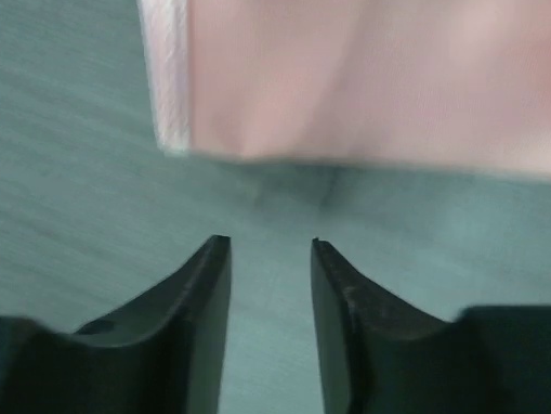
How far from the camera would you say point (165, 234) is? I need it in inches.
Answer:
~6.9 inches.
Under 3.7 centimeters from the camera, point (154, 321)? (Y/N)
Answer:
N.
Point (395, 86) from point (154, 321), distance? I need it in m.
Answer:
~0.091 meters.
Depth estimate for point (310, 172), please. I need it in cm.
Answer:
~14.9 centimeters.
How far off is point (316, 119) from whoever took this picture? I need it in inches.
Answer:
~5.1 inches.
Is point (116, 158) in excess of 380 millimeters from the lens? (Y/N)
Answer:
N.
